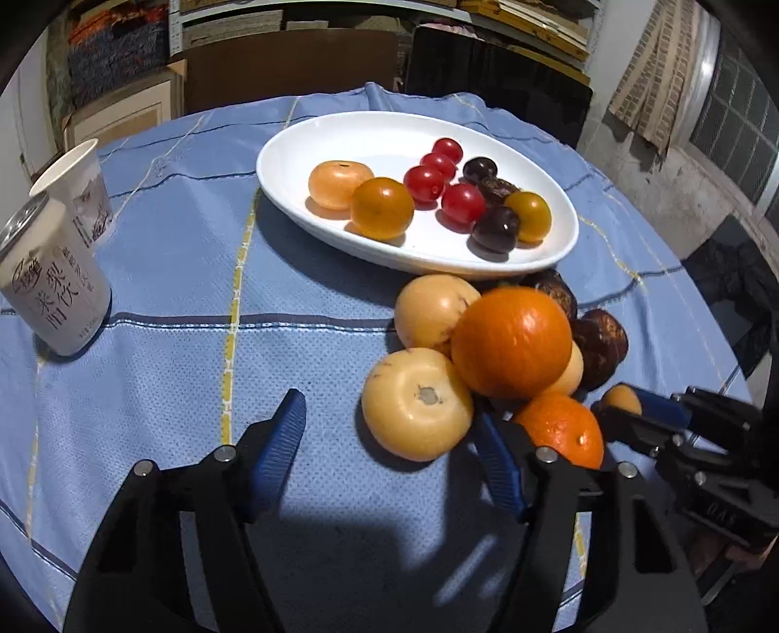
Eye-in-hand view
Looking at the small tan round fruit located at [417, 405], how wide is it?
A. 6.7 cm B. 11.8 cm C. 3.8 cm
C. 3.8 cm
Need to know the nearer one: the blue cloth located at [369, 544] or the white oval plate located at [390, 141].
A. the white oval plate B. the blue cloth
B. the blue cloth
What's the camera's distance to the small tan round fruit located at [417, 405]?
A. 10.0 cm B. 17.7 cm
A. 10.0 cm
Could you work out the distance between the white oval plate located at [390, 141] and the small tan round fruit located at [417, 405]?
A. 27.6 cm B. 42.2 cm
A. 27.6 cm
